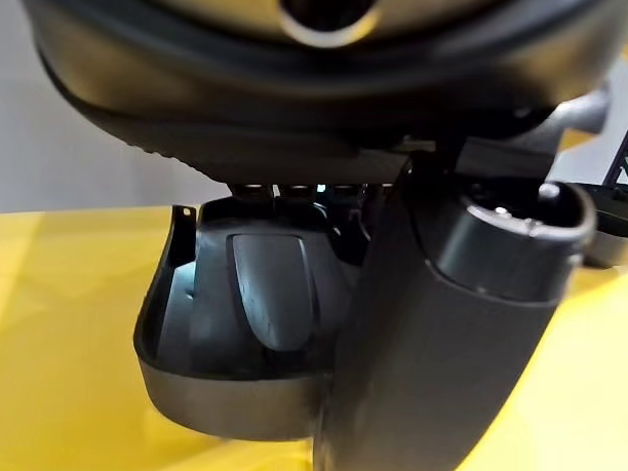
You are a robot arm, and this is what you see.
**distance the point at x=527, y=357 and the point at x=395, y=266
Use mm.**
32 millimeters.

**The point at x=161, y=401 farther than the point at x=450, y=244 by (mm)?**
40 millimeters.

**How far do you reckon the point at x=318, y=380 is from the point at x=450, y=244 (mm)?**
59 millimeters.

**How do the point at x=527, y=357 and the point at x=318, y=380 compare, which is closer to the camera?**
The point at x=527, y=357.

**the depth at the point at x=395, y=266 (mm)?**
66 millimeters.

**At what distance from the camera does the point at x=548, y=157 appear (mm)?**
54 millimeters.

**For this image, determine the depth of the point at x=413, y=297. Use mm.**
62 millimeters.

